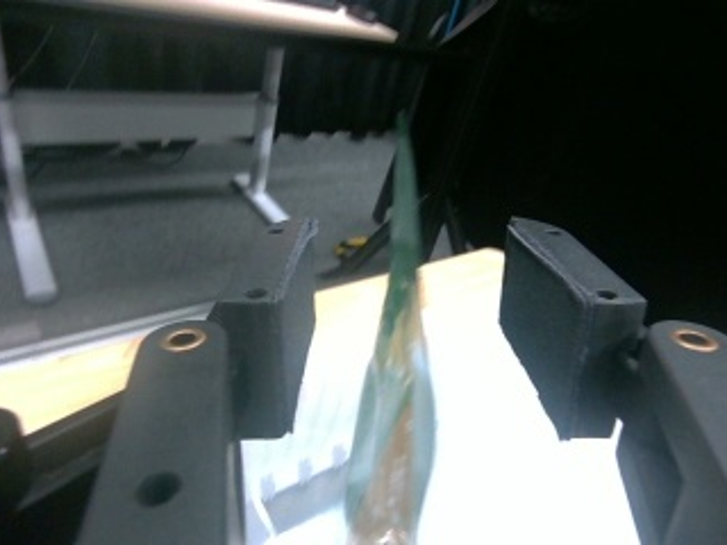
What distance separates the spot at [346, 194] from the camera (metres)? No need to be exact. about 2.1 m
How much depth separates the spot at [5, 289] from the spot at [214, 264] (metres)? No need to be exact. about 0.3 m
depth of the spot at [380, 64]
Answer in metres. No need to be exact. about 2.4 m
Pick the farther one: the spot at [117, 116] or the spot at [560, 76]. the spot at [117, 116]
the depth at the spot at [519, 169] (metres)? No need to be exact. about 1.3 m
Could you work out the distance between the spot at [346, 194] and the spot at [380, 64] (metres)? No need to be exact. about 0.8 m
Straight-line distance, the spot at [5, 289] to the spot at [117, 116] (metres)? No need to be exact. about 0.6 m
